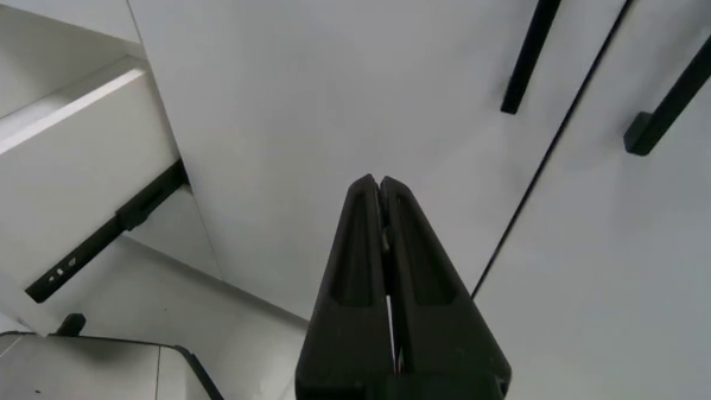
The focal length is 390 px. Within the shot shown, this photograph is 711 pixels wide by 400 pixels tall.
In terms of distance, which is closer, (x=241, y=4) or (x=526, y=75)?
(x=526, y=75)

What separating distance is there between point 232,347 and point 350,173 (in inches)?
20.02

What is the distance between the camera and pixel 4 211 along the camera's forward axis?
338 mm

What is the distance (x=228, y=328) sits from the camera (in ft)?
2.436

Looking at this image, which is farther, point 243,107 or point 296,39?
point 243,107

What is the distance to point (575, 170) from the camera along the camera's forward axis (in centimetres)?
28.9

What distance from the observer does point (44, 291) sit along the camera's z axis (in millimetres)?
395

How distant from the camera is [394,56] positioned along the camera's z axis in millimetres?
284

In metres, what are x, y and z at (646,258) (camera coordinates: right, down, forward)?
(0.239, 0.048, 0.316)

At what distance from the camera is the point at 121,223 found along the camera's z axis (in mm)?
459

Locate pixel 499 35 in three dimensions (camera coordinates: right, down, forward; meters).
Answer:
(0.092, -0.106, 0.247)

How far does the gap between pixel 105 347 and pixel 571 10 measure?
0.612m

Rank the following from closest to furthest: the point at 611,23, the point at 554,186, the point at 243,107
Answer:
1. the point at 611,23
2. the point at 554,186
3. the point at 243,107

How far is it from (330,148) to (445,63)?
0.140m

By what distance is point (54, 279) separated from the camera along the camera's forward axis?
0.402 metres

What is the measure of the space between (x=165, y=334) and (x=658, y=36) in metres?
0.819

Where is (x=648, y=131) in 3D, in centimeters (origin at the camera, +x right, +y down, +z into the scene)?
(17.7, -4.2, 23.2)

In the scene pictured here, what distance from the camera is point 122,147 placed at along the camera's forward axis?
432 millimetres

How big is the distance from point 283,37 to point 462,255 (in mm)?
266

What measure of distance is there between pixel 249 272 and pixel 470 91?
47.0 centimetres

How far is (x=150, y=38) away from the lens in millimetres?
374

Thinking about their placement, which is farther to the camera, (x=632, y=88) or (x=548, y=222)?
(x=548, y=222)

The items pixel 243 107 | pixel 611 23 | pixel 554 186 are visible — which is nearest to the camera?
pixel 611 23
